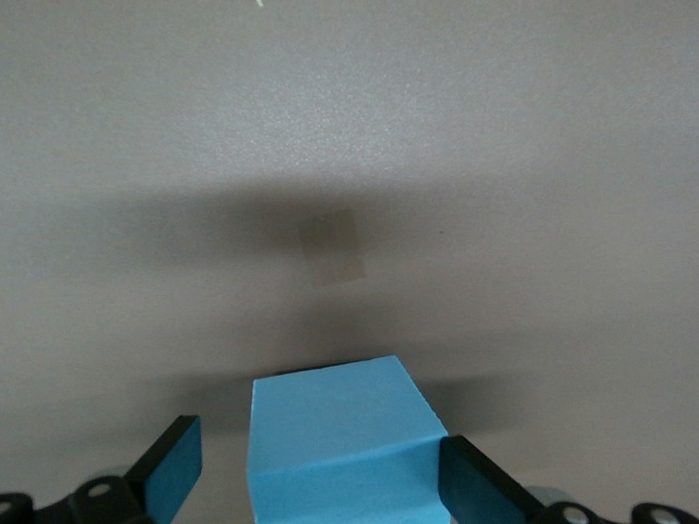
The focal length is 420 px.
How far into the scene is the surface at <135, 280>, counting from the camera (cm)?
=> Around 16.5 centimeters.
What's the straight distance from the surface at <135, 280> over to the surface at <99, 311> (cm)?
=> ~2.0 centimeters
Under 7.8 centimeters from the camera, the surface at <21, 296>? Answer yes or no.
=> no
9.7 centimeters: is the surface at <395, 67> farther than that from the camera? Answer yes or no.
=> yes
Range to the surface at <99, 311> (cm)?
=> 16.7 centimeters.
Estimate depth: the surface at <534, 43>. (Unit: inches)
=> 6.2 inches from the camera.
